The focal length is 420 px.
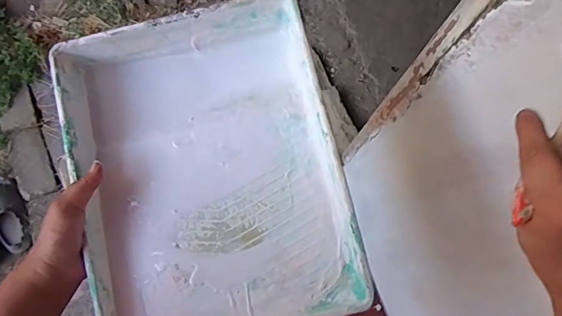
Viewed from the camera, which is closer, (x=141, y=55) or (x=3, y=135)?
(x=141, y=55)

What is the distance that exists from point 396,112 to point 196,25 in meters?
0.439

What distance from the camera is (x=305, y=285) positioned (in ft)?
1.477

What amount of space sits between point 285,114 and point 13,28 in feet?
3.787

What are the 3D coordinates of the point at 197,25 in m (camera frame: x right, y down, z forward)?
(-0.096, -0.152, 0.489)

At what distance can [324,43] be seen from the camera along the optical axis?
4.330ft

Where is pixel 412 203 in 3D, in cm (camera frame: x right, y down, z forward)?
(26.7, 9.2, 86.4)

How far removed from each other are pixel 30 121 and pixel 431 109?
1.111 metres

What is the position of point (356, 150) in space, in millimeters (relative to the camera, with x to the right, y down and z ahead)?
(188, -19, 1062)

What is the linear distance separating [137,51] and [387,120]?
509 millimetres

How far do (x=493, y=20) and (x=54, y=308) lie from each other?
570 mm

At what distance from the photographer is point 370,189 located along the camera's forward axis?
3.381 feet

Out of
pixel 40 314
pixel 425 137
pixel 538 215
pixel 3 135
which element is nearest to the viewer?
pixel 538 215

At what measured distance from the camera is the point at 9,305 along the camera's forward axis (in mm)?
395

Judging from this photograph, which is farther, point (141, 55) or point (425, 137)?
point (425, 137)

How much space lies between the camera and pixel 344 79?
1299mm

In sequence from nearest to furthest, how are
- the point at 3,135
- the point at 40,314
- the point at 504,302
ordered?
the point at 40,314 → the point at 504,302 → the point at 3,135

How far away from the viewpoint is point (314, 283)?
0.450 metres

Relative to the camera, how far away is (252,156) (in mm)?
491

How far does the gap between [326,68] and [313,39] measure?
10.6cm

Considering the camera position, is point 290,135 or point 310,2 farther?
point 310,2

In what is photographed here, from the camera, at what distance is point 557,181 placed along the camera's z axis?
27.9cm

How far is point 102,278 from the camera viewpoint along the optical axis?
0.444 m
